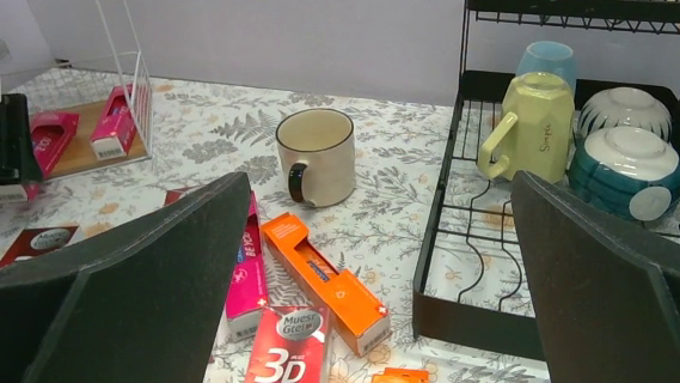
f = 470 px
Horizontally in the image, the black dish rack located at (482, 326) is, relative to the pink carton located at (112, 135), to the right.
The tooth-marked red carton located at (288, 371), compared to the pink carton located at (112, 135), appears on the right side in the image.
toward the pink carton located at (112, 135), the camera-relative depth direction for the orange carton located at (360, 315): farther
Distance to the camera of the tooth-marked red carton located at (288, 371), compared with the pink carton located at (112, 135): closer.
